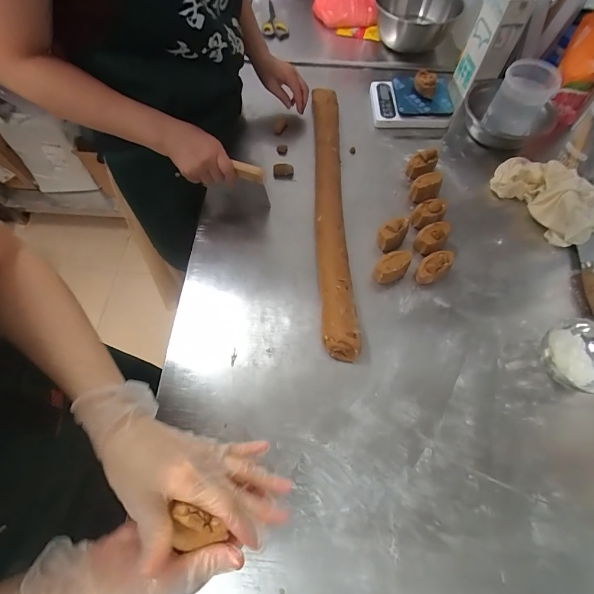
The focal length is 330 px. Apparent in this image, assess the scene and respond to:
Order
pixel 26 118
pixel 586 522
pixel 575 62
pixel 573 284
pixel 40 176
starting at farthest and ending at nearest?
pixel 40 176
pixel 26 118
pixel 575 62
pixel 573 284
pixel 586 522

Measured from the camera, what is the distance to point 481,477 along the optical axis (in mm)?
456

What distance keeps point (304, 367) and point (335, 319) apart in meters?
0.09

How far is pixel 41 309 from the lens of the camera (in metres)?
0.31

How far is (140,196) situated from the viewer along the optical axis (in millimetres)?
727

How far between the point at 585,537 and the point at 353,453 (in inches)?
12.30

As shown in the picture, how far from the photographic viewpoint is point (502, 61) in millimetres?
724

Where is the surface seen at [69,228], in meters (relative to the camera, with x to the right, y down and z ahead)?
(-1.032, -0.310, 1.507)

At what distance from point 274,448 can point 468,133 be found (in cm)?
77.9

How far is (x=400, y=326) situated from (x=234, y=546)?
390 mm

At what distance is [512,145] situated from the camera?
2.371 feet

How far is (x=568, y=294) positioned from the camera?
0.58 meters

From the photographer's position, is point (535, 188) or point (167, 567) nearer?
point (167, 567)

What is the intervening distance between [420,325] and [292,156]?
1.444 feet

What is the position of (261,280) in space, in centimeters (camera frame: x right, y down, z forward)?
(-6.4, -2.9, 59.7)

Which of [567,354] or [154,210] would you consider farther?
[154,210]

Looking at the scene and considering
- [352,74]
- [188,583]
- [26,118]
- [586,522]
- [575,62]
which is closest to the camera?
[188,583]

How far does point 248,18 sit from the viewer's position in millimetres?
646

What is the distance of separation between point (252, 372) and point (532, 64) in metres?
0.78

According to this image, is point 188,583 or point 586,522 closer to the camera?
point 188,583

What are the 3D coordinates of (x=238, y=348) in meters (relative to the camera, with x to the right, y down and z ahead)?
(-0.095, 0.083, 0.535)

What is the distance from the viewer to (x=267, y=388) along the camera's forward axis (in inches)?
20.09

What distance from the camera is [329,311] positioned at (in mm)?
519
